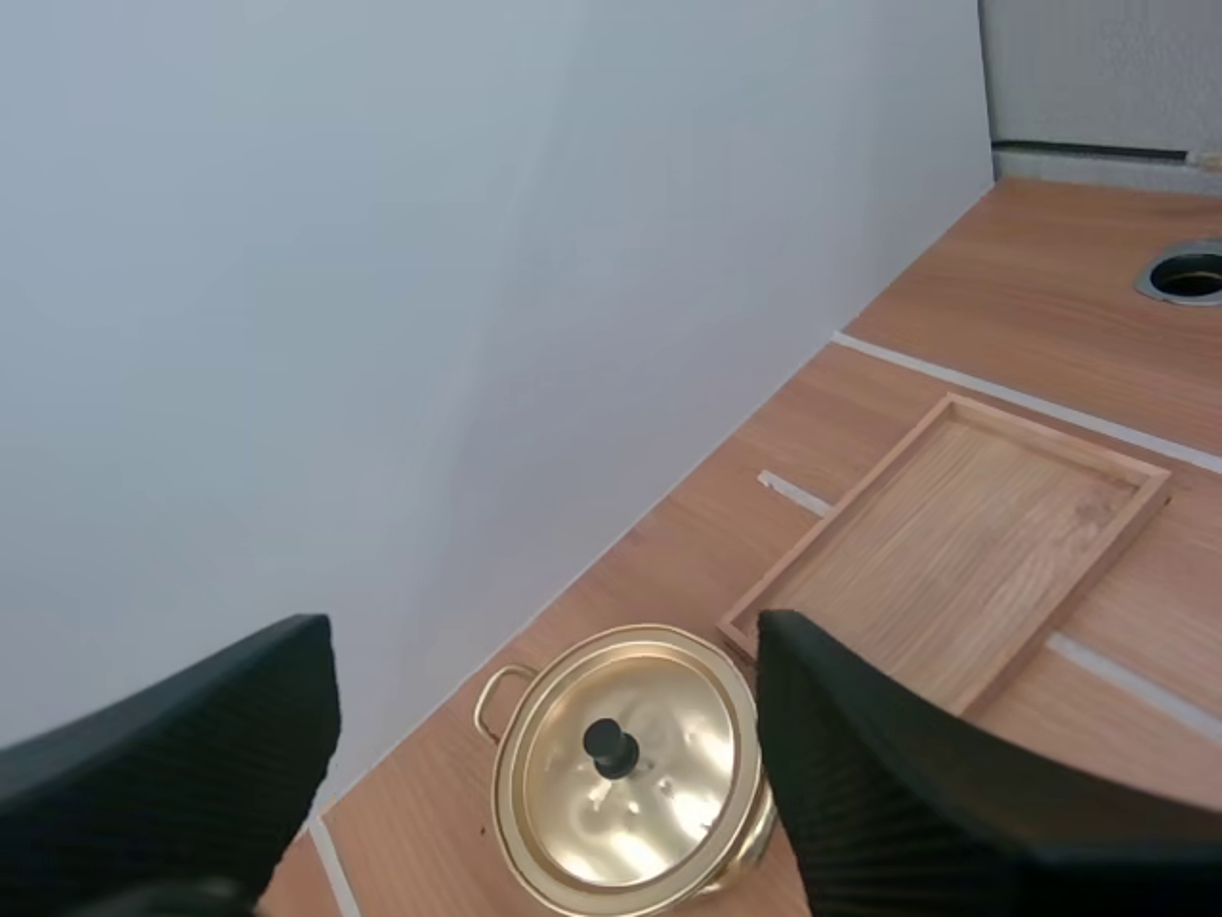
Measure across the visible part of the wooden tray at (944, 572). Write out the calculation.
Physical span ≈ 16.4 cm
Opposite edges: (865, 479), (1040, 645)
Span in pixels = sqrt((1040 - 865)^2 + (645 - 479)^2) = 241 px
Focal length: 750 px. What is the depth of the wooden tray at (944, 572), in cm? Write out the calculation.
Depth = focal length * physical span / span in pixels = 750 * 16.4 / 241 = 51.0 cm
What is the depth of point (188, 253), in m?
0.38
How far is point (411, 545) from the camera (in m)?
0.53
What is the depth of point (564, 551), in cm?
62.3
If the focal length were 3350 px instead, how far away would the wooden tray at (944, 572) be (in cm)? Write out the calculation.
Depth = focal length * physical span / span in pixels = 3350 * 16.4 / 241 = 228.0 cm
